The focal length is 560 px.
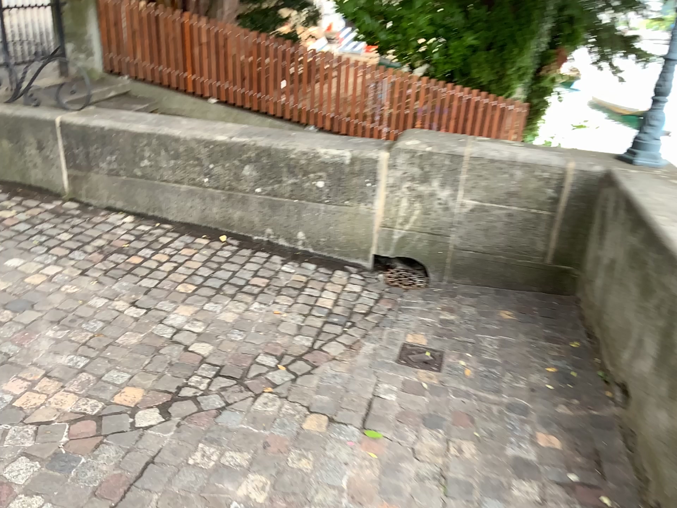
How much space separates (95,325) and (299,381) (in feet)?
3.20

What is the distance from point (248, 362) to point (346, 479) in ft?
2.50

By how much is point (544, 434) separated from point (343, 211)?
5.87ft

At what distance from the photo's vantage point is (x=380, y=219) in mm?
3422

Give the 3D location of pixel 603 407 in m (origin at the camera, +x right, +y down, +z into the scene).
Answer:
(1.11, 0.63, 2.31)

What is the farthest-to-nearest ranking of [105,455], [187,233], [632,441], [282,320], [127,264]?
1. [187,233]
2. [127,264]
3. [282,320]
4. [632,441]
5. [105,455]

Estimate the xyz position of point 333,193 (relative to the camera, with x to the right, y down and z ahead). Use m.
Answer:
(0.00, -0.37, 3.43)

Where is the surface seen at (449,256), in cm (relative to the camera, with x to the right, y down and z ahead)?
(71, 1, 342)

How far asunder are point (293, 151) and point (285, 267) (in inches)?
27.8

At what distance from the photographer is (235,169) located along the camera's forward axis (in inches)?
138

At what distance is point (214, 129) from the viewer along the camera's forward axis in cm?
366

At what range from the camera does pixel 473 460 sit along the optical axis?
6.44 feet

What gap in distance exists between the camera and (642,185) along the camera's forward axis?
8.72ft

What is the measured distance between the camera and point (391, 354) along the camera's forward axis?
2586 millimetres

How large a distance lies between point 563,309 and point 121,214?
282 cm

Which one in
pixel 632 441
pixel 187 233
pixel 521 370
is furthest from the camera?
pixel 187 233

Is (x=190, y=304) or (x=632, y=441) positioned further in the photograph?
(x=190, y=304)

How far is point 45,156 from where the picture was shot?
148 inches

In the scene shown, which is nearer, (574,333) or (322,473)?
(322,473)

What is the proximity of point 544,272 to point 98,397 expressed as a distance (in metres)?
2.49

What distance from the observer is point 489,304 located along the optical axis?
3174mm

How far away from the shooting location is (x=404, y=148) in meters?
3.27

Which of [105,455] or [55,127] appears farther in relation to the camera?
[55,127]
